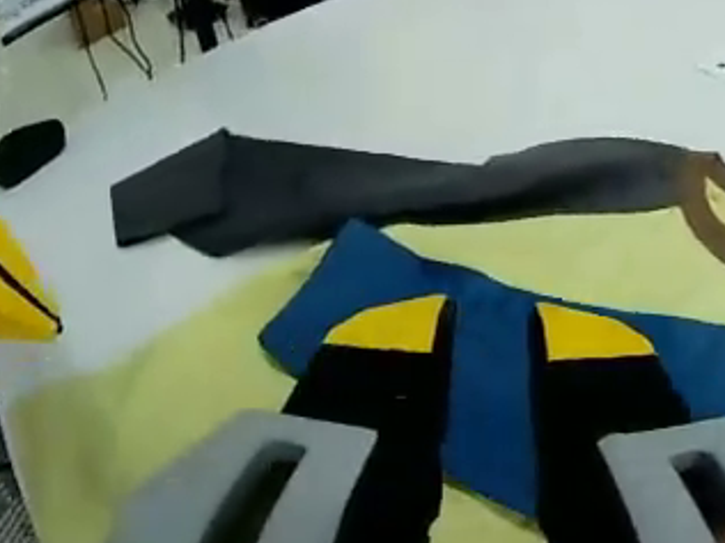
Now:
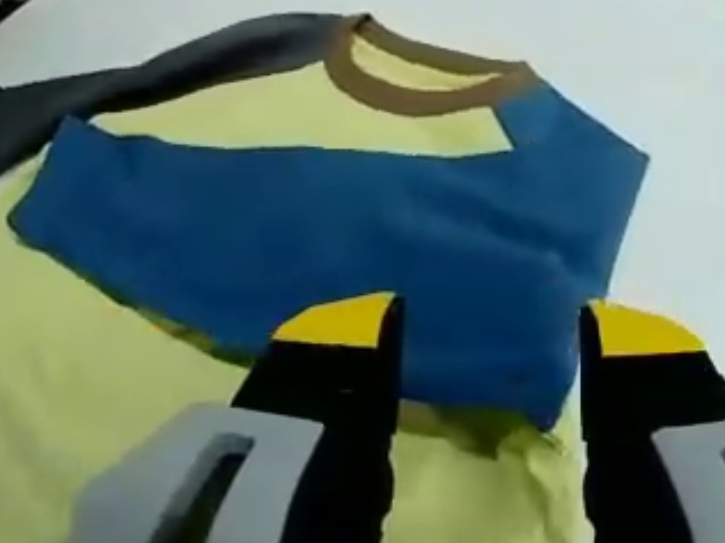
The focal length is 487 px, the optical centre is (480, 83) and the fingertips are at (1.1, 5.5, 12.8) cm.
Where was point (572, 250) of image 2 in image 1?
out of view
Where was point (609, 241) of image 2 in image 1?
out of view
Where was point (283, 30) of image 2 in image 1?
[628, 160]
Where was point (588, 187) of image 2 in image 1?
out of view
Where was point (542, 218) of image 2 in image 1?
out of view
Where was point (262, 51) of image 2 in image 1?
[608, 182]
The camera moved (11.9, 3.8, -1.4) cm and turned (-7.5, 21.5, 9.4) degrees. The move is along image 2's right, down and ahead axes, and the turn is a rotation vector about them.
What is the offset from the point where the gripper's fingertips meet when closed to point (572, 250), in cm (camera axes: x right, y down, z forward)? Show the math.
In image 1: out of view, so can't triangulate
Depth: about 19.1 cm
Right of the camera: about 3.8 cm
Down from the camera: about 6.9 cm
Offset = (right, down, depth) - fingertips = (3.8, 6.9, 19.1) - (1.1, 5.5, 12.8) = (2.7, 1.4, 6.3) cm
Would the fingertips close on that exact spot? no
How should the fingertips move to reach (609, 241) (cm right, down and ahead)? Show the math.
In image 1: out of view, so can't triangulate
Depth: about 19.5 cm
Right of the camera: about 5.5 cm
Down from the camera: about 6.8 cm
Offset = (right, down, depth) - fingertips = (5.5, 6.8, 19.5) - (1.1, 5.5, 12.8) = (4.4, 1.3, 6.7) cm
Would the fingertips close on that exact spot? no
